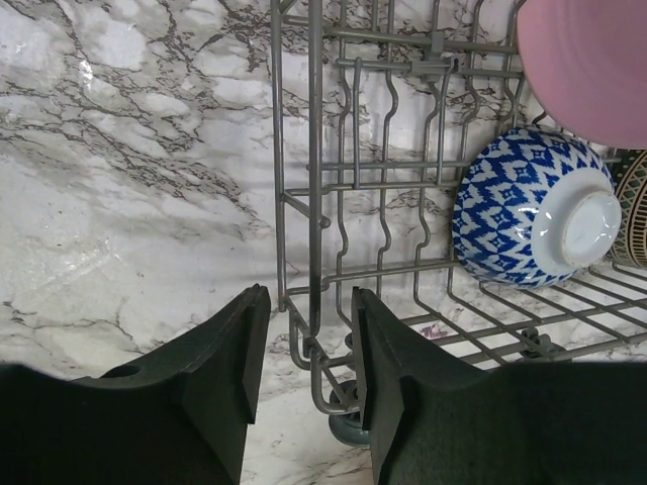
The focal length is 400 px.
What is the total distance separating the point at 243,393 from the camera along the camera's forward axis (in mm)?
111

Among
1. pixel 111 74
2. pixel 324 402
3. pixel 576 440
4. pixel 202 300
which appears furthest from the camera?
pixel 202 300

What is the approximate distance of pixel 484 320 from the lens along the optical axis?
325 millimetres

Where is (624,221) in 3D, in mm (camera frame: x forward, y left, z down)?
(297, -226, -19)

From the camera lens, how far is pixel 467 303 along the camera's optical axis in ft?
1.020

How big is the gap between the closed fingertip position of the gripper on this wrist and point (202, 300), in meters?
0.116

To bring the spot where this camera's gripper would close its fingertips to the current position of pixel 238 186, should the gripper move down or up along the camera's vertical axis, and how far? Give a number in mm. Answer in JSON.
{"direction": "up", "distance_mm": 54}

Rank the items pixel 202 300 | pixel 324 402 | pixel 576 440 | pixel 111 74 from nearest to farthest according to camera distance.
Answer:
pixel 576 440, pixel 324 402, pixel 111 74, pixel 202 300

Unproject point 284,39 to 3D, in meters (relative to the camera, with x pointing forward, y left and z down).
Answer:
(0.213, 0.023, -0.112)

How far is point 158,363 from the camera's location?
7.8 centimetres

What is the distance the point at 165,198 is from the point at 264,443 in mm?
190

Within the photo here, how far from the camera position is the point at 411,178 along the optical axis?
10.33 inches

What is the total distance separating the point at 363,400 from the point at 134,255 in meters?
0.160

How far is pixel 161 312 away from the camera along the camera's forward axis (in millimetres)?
236

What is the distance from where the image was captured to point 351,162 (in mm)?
244

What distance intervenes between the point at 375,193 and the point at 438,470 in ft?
0.698

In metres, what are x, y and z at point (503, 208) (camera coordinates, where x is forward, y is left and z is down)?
(0.238, -0.107, -0.023)

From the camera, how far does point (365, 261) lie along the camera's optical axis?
0.270 metres

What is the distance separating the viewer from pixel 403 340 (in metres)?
0.093

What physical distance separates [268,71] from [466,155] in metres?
0.142

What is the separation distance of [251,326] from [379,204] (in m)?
0.160

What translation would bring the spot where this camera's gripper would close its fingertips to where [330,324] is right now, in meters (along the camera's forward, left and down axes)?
(0.127, -0.009, 0.035)

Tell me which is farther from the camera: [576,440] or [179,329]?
[179,329]

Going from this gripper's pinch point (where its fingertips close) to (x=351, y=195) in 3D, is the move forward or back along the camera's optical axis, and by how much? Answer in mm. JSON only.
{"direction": "forward", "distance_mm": 103}

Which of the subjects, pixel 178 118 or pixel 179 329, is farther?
pixel 179 329

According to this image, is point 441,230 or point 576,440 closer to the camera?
point 576,440
